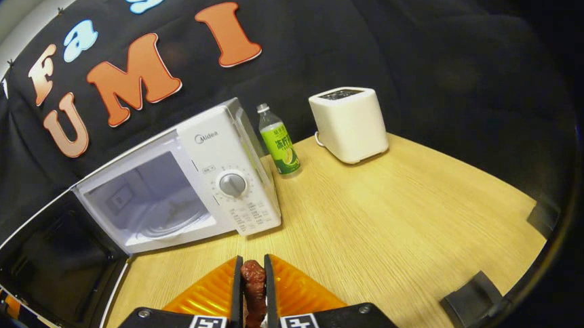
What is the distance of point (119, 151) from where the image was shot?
638 mm

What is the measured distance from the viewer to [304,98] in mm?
732

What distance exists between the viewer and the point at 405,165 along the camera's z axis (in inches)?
15.93

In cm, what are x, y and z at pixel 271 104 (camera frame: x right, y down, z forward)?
(-6.5, -23.2, 71.6)

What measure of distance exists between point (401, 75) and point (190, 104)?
31.28 inches

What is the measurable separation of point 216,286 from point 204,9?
83.9 cm

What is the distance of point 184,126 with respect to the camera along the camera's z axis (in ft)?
0.882

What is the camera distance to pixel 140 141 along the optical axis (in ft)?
2.129

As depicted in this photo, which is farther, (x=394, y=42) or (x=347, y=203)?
(x=394, y=42)

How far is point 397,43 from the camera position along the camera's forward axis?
612 mm

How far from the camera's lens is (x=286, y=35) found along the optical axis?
62.4 cm

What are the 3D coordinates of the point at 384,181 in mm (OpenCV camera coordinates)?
(180, 39, 388)

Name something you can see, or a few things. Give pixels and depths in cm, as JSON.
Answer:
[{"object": "green-labelled bottle", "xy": [279, 146], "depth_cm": 51.5}, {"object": "white microwave oven", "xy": [195, 180], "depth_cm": 32.8}, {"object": "wooden tabletop", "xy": [391, 224], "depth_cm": 28.6}, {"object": "white toaster", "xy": [351, 123], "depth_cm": 43.4}]

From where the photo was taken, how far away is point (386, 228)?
0.932 ft

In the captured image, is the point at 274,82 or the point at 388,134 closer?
the point at 388,134

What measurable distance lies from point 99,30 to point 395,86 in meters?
1.211

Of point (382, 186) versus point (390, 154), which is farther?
point (390, 154)

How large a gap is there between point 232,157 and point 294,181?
0.240 m
